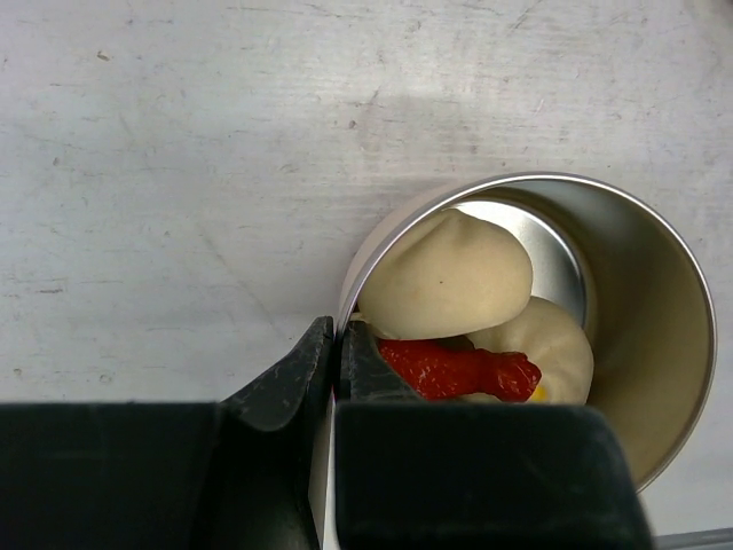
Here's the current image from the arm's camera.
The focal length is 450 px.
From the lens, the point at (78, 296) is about 187 mm away.
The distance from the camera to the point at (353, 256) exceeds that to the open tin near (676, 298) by 46 mm.
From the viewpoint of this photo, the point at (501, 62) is 185 mm away.
